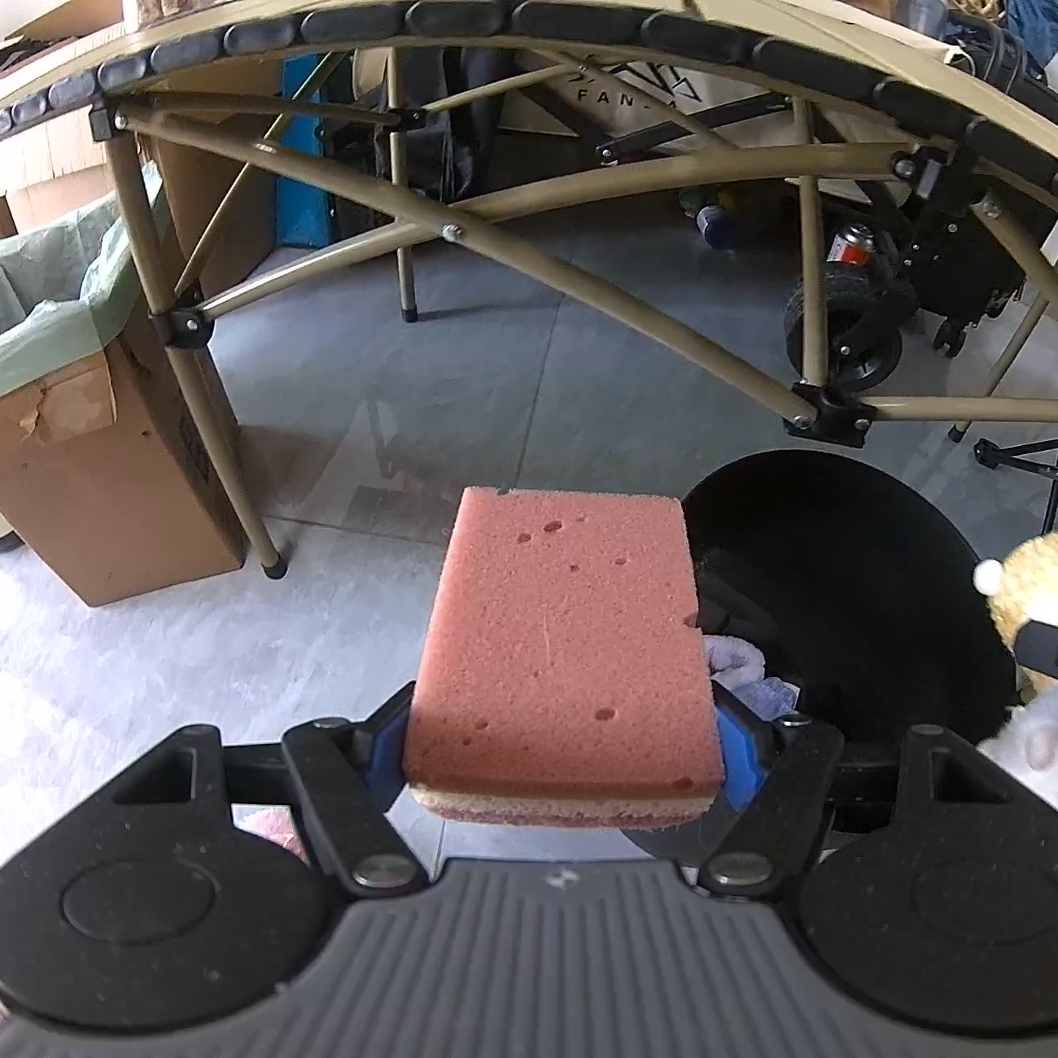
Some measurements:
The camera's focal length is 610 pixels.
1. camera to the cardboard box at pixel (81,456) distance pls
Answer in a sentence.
The cardboard box at pixel (81,456) sits about 14.5 in away.
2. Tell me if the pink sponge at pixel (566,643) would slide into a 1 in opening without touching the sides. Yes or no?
no
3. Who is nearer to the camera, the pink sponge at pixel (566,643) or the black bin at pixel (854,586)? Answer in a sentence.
The pink sponge is in front.
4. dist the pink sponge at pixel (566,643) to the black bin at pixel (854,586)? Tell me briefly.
approx 13.1 in
